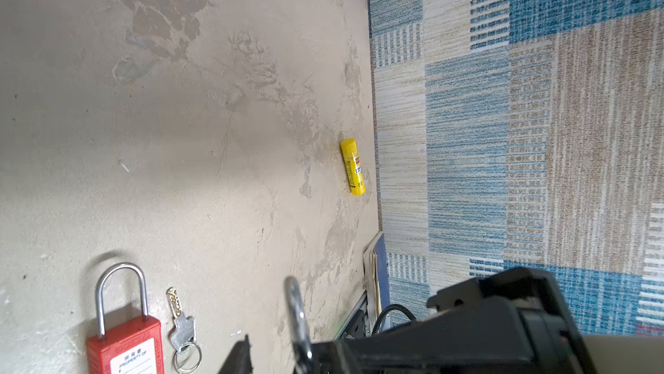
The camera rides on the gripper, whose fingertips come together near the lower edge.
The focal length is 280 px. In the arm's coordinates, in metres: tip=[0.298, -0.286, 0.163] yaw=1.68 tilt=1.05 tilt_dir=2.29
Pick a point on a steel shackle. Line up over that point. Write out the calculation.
Steel shackle: at (113, 268)
Where the gripper would land: (98, 294)
Gap right in the picture ≈ 0.005 m
Gap up in the picture ≈ 0.016 m
Picture right, in the arm's axes = (cos(yaw), sin(yaw)) = (cos(1.68), sin(1.68)) = (-0.109, 0.994)
Picture up, in the arm's axes = (-sin(yaw), cos(yaw)) = (-0.994, -0.109)
Move = gap right × picture right + gap up × picture up = 0.005 × (-0.109, 0.994) + 0.016 × (-0.994, -0.109) = (-0.016, 0.003) m
Goal = tip + move = (0.298, -0.286) + (-0.016, 0.003) = (0.282, -0.283) m
Length of the move = √((-0.016)² + 0.003²) = 0.016 m
Lined up to begin with (within 0.02 m)? 0.016 < 0.02, so yes
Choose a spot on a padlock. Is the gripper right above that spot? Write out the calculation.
Padlock: at (124, 351)
Where the gripper would land: (98, 294)
Gap right in the picture ≈ 0.010 m
Gap up in the picture ≈ -0.032 m
Picture right, in the arm's axes = (cos(yaw), sin(yaw)) = (cos(1.68), sin(1.68)) = (-0.109, 0.994)
Picture up, in the arm's axes = (-sin(yaw), cos(yaw)) = (-0.994, -0.109)
Move = gap right × picture right + gap up × picture up = 0.010 × (-0.109, 0.994) + (-0.032) × (-0.994, -0.109) = (0.031, 0.013) m
Goal = tip + move = (0.298, -0.286) + (0.031, 0.013) = (0.329, -0.273) m
Length of the move = √(0.031² + 0.013²) = 0.034 m
Lined up (within 0.02 m)? 0.034 ≥ 0.02, so no
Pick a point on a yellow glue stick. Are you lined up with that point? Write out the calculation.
Yellow glue stick: at (349, 145)
Where the gripper would land: (98, 294)
Gap right in the picture ≈ 0.359 m
Gap up in the picture ≈ 0.158 m
Picture right, in the arm's axes = (cos(yaw), sin(yaw)) = (cos(1.68), sin(1.68)) = (-0.109, 0.994)
Picture up, in the arm's axes = (-sin(yaw), cos(yaw)) = (-0.994, -0.109)
Move = gap right × picture right + gap up × picture up = 0.359 × (-0.109, 0.994) + 0.158 × (-0.994, -0.109) = (-0.196, 0.340) m
Goal = tip + move = (0.298, -0.286) + (-0.196, 0.340) = (0.102, 0.054) m
Length of the move = √((-0.196)² + 0.340²) = 0.392 m
Lined up (within 0.02 m)? 0.392 ≥ 0.02, so no
